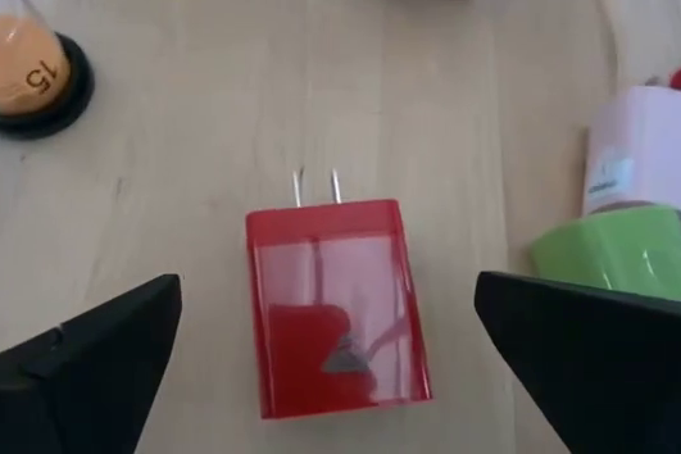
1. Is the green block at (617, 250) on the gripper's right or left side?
Right
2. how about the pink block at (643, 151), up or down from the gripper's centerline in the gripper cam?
Up
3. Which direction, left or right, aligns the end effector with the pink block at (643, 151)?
Right
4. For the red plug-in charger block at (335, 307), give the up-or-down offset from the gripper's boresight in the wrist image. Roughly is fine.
5 mm down
